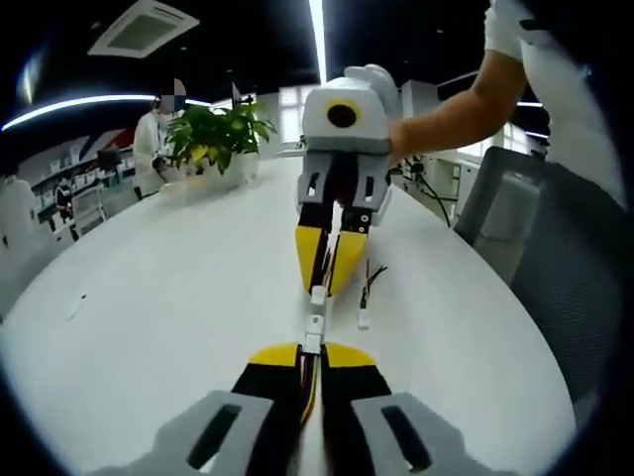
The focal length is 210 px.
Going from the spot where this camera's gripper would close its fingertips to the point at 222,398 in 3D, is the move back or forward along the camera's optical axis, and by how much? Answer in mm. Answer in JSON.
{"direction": "back", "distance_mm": 71}

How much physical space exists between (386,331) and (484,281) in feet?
0.484

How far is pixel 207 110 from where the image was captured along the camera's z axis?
0.490m

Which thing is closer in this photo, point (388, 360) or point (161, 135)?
point (388, 360)

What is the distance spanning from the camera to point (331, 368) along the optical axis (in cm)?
8.4

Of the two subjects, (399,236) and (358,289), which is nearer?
(358,289)

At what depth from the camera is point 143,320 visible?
15.2 cm

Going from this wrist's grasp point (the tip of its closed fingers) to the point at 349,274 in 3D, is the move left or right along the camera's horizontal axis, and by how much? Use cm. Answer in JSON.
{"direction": "right", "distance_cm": 2.7}

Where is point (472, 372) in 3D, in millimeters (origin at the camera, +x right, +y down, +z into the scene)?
(113, 90, 97)

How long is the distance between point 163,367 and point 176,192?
603 millimetres

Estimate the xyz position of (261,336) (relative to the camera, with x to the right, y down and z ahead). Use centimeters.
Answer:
(-4.2, 7.1, 15.0)

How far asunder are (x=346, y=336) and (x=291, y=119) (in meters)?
5.913

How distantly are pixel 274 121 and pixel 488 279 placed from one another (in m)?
6.011

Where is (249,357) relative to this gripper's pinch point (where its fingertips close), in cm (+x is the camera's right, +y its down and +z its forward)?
(-4.5, 3.0, 0.7)

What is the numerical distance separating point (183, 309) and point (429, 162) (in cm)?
391.1

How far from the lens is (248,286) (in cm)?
20.7

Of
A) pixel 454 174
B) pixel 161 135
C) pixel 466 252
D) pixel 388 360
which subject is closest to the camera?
pixel 388 360

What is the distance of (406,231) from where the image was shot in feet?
0.991

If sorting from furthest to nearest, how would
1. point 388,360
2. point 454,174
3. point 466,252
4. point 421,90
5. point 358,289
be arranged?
point 421,90, point 454,174, point 466,252, point 358,289, point 388,360

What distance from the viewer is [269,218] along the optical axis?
0.375 m

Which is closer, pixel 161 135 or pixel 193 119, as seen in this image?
pixel 193 119

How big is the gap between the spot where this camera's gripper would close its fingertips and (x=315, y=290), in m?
0.028

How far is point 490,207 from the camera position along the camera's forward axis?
24.3 centimetres

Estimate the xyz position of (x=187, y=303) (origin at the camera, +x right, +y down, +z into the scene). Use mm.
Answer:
(-130, 59, 180)

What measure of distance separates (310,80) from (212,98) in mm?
2778

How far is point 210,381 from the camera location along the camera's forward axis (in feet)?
0.361

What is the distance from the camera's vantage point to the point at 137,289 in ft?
0.645
